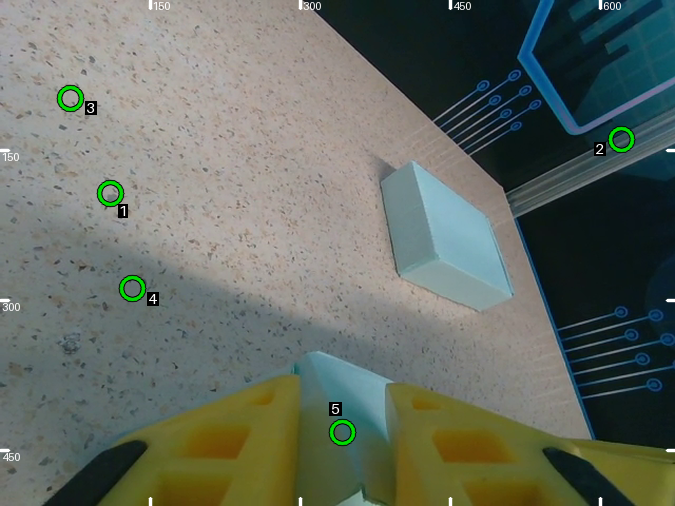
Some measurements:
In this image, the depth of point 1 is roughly 19.4 cm.
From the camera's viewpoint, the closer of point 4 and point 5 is point 5.
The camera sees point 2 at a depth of 68.0 cm.
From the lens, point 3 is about 19.9 cm away.
